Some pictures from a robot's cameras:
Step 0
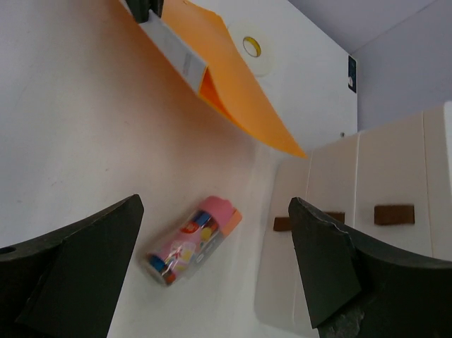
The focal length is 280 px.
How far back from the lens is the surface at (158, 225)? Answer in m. From the viewpoint of this photo, the surface at (158, 225) is 0.345 m away.
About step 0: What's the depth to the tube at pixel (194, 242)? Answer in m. The tube at pixel (194, 242) is at a depth of 0.321 m.
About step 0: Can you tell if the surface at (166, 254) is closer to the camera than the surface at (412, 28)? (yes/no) Yes.
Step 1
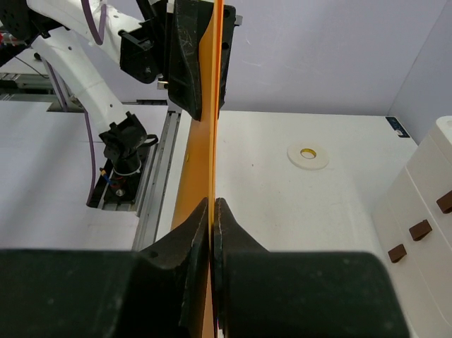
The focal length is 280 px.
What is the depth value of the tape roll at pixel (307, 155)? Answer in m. From the lens, the tape roll at pixel (307, 155) is about 0.739 m away.
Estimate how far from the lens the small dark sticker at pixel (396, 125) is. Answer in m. The depth at the small dark sticker at pixel (396, 125) is 0.867 m.
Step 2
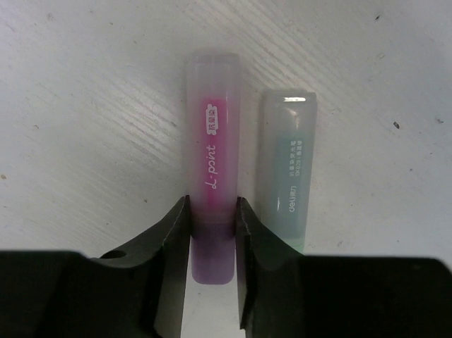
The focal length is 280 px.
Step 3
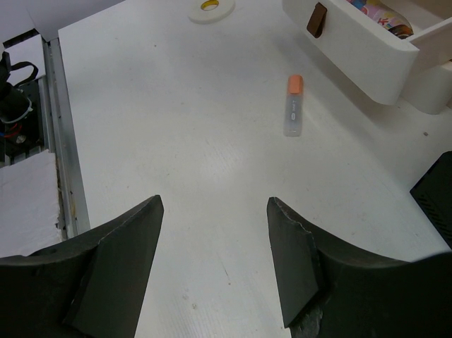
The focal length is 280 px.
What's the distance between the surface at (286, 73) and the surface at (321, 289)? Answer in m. The estimated distance from the surface at (321, 289) to the surface at (286, 73) is 0.467 m.
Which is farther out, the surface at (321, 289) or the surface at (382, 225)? Given the surface at (321, 289) and the surface at (382, 225), the farther one from the lens is the surface at (382, 225).
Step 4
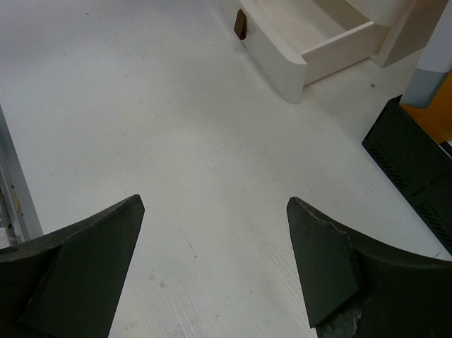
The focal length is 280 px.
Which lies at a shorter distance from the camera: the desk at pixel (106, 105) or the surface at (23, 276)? Weighing the desk at pixel (106, 105) against the surface at (23, 276) for camera distance, the nearer is the surface at (23, 276).
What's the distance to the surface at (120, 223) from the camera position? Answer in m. The depth of the surface at (120, 223) is 0.119 m.
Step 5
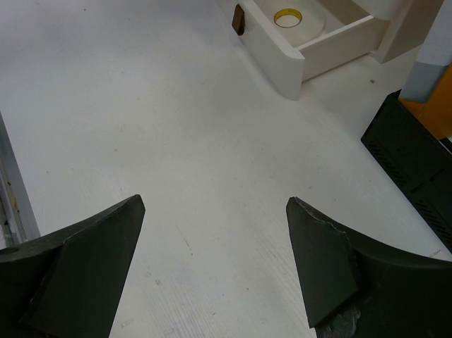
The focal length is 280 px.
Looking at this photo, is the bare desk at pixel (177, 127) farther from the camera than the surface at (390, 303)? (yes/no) Yes.
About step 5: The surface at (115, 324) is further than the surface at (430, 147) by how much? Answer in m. The extra depth of the surface at (115, 324) over the surface at (430, 147) is 0.050 m.
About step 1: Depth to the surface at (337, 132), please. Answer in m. Along the camera's viewing axis, the surface at (337, 132) is 0.828 m out.
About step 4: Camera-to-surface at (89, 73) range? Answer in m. The z-distance from the camera to the surface at (89, 73) is 0.463 m.
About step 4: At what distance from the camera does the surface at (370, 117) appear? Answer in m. As far as I can tell, the surface at (370, 117) is 0.361 m from the camera.
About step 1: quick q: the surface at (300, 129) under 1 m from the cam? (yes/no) Yes.
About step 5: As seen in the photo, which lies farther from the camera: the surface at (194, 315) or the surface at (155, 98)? Between the surface at (194, 315) and the surface at (155, 98), the more distant from the lens is the surface at (155, 98).
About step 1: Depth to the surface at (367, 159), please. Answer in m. The surface at (367, 159) sits 0.744 m from the camera.
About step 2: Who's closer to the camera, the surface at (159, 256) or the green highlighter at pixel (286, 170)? Measured from the camera, the closer of the surface at (159, 256) and the green highlighter at pixel (286, 170) is the surface at (159, 256).
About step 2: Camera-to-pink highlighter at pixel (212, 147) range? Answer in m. Relative to the camera, the pink highlighter at pixel (212, 147) sits at a depth of 0.123 m.
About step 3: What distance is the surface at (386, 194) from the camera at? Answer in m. Measured from the camera, the surface at (386, 194) is 0.344 m away.
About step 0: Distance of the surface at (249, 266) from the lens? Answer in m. The distance between the lens and the surface at (249, 266) is 0.406 m.
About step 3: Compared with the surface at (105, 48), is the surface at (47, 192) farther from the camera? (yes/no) No.
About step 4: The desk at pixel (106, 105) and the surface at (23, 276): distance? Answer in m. The distance separating the desk at pixel (106, 105) and the surface at (23, 276) is roughly 0.412 m.
